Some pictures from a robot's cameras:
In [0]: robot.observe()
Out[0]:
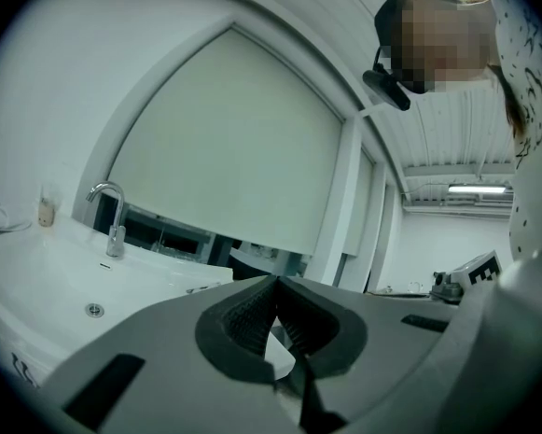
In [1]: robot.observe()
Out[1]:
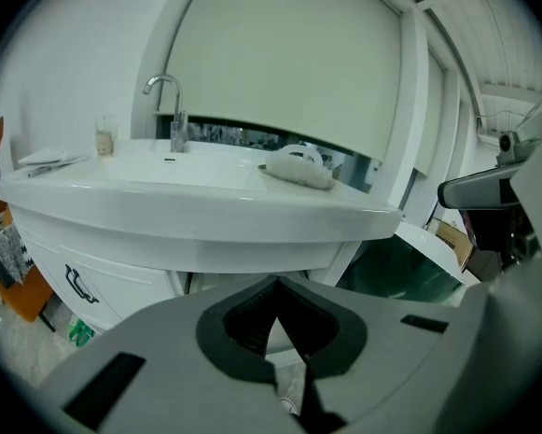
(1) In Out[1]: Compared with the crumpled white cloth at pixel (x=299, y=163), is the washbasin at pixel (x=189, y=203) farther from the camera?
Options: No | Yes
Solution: No
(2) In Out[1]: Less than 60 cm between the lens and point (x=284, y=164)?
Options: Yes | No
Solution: Yes
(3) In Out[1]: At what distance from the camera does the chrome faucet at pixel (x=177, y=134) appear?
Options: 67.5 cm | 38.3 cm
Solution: 38.3 cm
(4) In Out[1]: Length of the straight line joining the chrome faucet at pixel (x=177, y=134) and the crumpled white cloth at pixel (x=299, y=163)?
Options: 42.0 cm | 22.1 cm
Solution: 42.0 cm
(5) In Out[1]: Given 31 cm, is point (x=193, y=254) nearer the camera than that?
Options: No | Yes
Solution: Yes
